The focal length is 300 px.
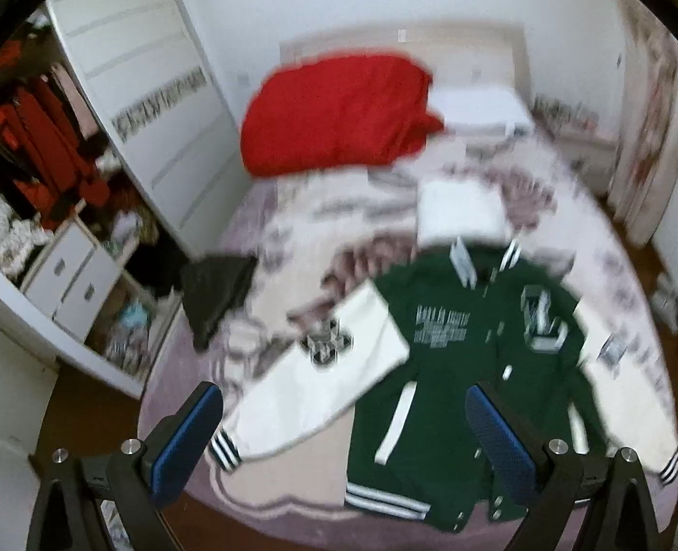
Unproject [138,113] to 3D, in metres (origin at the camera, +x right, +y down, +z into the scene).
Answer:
(-0.997, -0.838, 1.065)

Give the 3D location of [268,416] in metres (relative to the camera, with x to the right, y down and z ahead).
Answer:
(-0.148, 0.288, 0.550)

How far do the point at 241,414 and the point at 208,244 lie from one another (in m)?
1.304

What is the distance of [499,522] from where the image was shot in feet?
0.991

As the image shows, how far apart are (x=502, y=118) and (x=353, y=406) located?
1304 millimetres

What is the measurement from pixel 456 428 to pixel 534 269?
378mm

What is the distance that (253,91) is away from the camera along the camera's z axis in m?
1.602

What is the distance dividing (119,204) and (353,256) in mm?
1279

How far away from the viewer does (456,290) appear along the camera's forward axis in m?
0.593

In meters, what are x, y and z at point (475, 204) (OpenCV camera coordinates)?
(0.339, -0.182, 0.673)

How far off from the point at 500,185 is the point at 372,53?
97.3cm

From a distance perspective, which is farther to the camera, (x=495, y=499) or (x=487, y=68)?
(x=487, y=68)

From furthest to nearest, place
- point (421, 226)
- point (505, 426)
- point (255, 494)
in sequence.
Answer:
point (421, 226) → point (255, 494) → point (505, 426)

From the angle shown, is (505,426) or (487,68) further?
(487,68)

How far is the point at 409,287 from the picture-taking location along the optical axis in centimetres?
62.8

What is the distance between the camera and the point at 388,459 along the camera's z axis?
42.2 cm

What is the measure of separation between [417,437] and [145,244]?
1521 millimetres

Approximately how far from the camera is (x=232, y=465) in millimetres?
491

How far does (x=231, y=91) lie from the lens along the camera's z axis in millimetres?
1608

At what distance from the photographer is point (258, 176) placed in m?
1.237

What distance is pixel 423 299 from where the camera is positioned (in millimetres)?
601

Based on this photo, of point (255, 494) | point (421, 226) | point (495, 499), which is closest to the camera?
point (495, 499)

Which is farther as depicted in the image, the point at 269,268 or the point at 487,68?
the point at 487,68
